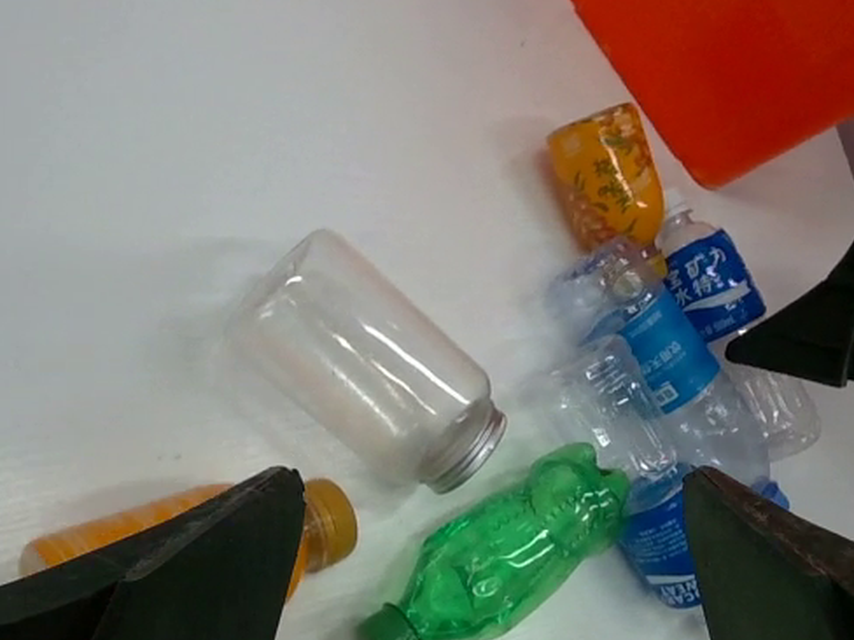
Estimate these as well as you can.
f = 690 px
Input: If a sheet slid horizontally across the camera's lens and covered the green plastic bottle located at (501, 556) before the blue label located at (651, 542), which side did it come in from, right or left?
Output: left
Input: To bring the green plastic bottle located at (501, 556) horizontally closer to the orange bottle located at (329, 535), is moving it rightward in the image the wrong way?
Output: yes
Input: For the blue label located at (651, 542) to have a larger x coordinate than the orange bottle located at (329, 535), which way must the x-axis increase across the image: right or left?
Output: right
